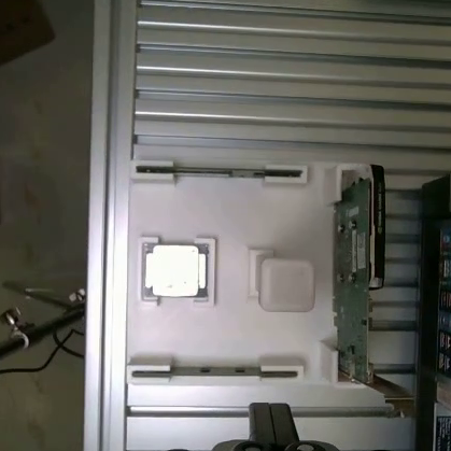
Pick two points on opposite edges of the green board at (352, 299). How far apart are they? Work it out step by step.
True size ≈ 14.5 cm
Edges: (352, 185), (353, 378)
Apparent size = sqrt((353 - 352)^2 + (378 - 185)^2) = 193 px
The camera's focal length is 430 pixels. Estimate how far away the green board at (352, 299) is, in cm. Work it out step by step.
Depth = focal length * true size / apparent size = 430 * 14.5 / 193 = 32.3 cm
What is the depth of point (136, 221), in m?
0.36
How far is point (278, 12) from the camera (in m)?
0.37
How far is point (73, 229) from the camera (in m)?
1.19
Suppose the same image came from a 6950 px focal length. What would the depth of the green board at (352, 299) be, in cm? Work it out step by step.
Depth = focal length * true size / apparent size = 6950 * 14.5 / 193 = 522.2 cm
